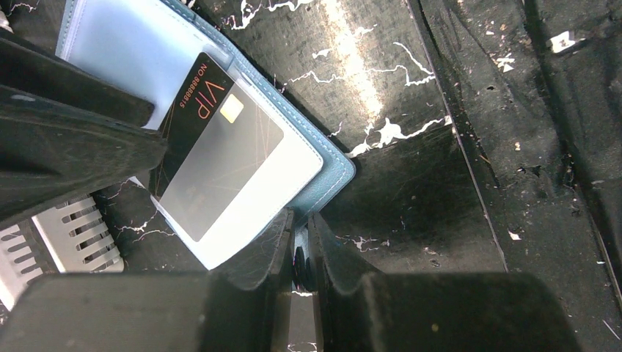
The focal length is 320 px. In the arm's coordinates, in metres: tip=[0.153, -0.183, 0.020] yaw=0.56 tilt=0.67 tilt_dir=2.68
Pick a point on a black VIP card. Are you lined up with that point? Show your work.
Black VIP card: pixel (208, 83)
Where the gripper would land if it went straight down: (304, 212)
Gap right in the picture ≈ -0.043 m
Gap up in the picture ≈ 0.059 m
Picture right, in the arm's axes = (cos(yaw), sin(yaw)) = (cos(0.56), sin(0.56)) = (0.847, 0.531)
Picture up, in the arm's axes = (-sin(yaw), cos(yaw)) = (-0.531, 0.847)
Move = gap right × picture right + gap up × picture up = -0.043 × (0.847, 0.531) + 0.059 × (-0.531, 0.847) = (-0.068, 0.027) m
New position = tip + move = (0.153, -0.183) + (-0.068, 0.027) = (0.085, -0.156) m
Length of the move = √((-0.068)² + 0.027²) = 0.073 m
Lined up (within 0.02 m)? 0.073 ≥ 0.02, so no
